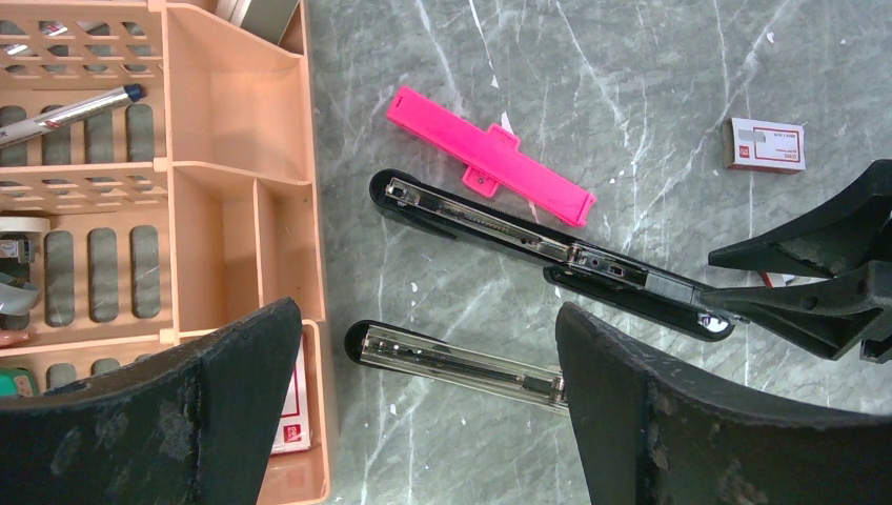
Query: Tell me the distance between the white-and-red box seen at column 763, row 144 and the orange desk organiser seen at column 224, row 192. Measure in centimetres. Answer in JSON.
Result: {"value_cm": 40.3}
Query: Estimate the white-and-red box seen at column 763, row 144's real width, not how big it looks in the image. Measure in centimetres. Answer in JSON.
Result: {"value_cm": 4.1}
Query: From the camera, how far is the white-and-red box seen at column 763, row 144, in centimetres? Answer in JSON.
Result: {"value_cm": 36.5}
